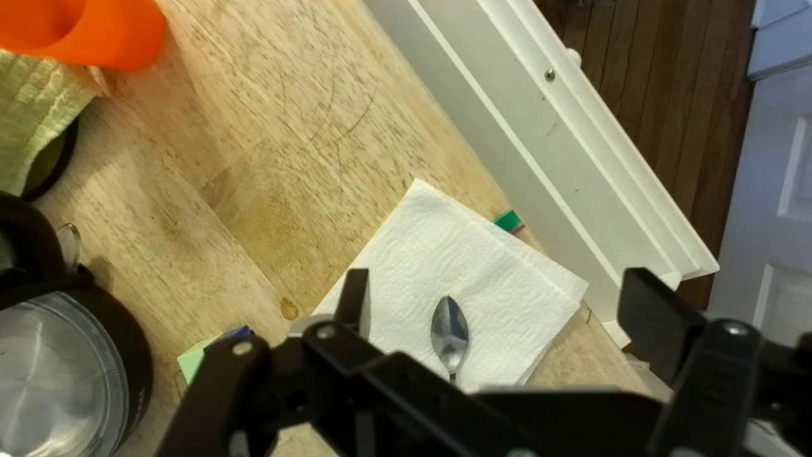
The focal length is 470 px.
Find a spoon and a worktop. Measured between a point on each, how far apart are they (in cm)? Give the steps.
Spoon: pixel (450, 332), depth ≈ 31.7 cm
Worktop: pixel (273, 127), depth ≈ 32.5 cm
Difference across the image ≈ 18.8 cm
Depth difference = 32.5 - 31.7 = 0.8 cm
Distance = √(difference across the image² + depth difference²) = √(18.8² + 0.8²) = 18.8 cm
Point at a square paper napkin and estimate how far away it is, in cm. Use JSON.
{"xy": [481, 266], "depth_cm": 32.1}
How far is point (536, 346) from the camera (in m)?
0.32
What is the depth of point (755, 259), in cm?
107.5
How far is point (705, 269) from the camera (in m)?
0.43
